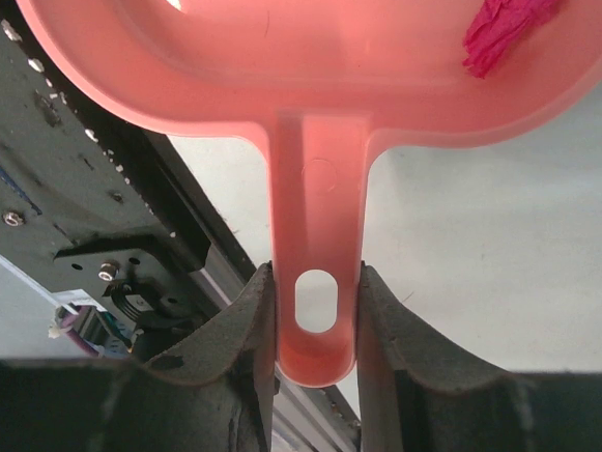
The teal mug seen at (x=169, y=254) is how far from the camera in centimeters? There isn't a teal mug in this view.
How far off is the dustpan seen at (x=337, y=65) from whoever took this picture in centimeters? 14.3 cm
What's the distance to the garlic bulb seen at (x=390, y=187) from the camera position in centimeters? I can't see the garlic bulb here.
